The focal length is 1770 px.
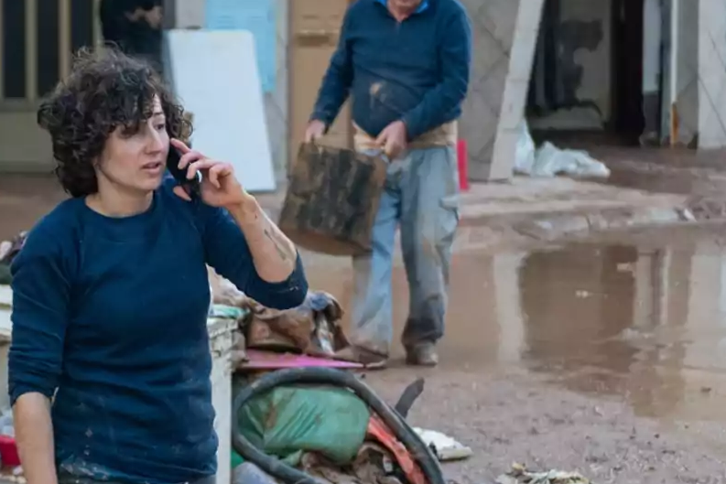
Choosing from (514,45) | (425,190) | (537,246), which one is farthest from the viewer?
(514,45)

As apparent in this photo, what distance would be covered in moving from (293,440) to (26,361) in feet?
7.94

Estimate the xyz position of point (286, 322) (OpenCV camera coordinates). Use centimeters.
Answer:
(-27, 28, 621)

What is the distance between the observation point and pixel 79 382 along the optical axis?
3.25 m

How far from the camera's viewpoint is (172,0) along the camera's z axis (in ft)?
43.1

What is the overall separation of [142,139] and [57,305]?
34 centimetres

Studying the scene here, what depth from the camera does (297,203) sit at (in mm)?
7608

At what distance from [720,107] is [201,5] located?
6.74 m

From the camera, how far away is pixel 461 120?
14.6 meters

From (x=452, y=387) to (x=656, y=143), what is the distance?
1126 cm

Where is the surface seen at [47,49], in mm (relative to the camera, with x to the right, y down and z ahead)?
(-2440, -1485, 13661)

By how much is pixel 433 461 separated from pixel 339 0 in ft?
31.7

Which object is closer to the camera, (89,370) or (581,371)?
(89,370)

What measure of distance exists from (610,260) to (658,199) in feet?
8.18

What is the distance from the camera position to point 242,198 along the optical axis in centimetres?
325

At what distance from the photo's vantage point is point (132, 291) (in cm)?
321

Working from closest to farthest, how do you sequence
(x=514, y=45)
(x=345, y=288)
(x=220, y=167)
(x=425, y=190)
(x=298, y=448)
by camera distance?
(x=220, y=167), (x=298, y=448), (x=425, y=190), (x=345, y=288), (x=514, y=45)

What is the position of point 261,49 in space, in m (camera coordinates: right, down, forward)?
(-0.78, -1.47, 13.53)

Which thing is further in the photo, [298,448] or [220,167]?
[298,448]

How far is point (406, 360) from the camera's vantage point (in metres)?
7.91

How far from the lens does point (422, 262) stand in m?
7.75

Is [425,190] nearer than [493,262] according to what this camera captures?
Yes

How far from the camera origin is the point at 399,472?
18.4 feet
